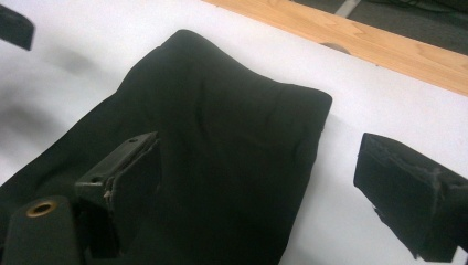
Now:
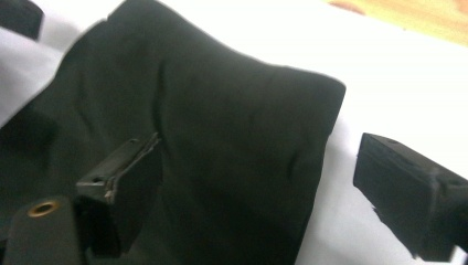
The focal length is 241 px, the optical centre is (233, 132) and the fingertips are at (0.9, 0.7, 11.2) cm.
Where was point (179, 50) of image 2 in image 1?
[216, 71]
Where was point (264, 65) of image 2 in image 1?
[276, 83]
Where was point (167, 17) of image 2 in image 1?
[207, 46]
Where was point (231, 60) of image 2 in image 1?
[253, 78]
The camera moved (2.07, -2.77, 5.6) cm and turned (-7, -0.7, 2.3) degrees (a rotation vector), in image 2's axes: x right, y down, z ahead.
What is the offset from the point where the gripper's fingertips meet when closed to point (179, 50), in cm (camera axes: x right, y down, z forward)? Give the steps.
Same point in image 1: (216, 71)
Lens distortion: small
Corrected for the turn = (216, 71) rotated by (7, 0.7, -2.3) degrees = (215, 39)
Parallax in x = 215 - 179 = 36 px
Pixels from centre = 215 - 233 = -18 px
Depth = (focal length * move right - pixels from centre * move ahead) / parallax = (241 * 2.07 - (-18) * 5.6) / 36 = (498.87 - (-100.8)) / 36 = 599.67 / 36 = 16.7 cm
Right of the camera = (x - centre x) * depth / focal length = (179 - 233) * 16.7 / 241 = -3.7 cm
Down from the camera = (y - centre y) * depth / focal length = (50 - 132) * 16.7 / 241 = -5.7 cm
From the fingertips = (right, down, depth) - fingertips = (-3.7, -5.7, 16.7) - (0.9, 0.7, 11.2) = (-4.6, -6.4, 5.5) cm
If I closed now, would that point be between the fingertips? no
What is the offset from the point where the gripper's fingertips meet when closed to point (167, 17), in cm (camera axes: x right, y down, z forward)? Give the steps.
Same point in image 1: (207, 46)
Lens distortion: small
Corrected for the turn = (207, 46) rotated by (7, 0.7, -2.3) degrees = (204, 12)
Parallax in x = 204 - 167 = 37 px
Pixels from centre = 204 - 233 = -29 px
Depth = (focal length * move right - pixels from centre * move ahead) / parallax = (241 * 2.07 - (-29) * 5.6) / 37 = (498.87 - (-162.4)) / 37 = 661.27 / 37 = 17.9 cm
Right of the camera = (x - centre x) * depth / focal length = (167 - 233) * 17.9 / 241 = -4.9 cm
Down from the camera = (y - centre y) * depth / focal length = (17 - 132) * 17.9 / 241 = -8.5 cm
From the fingertips = (right, down, depth) - fingertips = (-4.9, -8.5, 17.9) - (0.9, 0.7, 11.2) = (-5.8, -9.2, 6.7) cm
If I closed now, would that point be between the fingertips? no
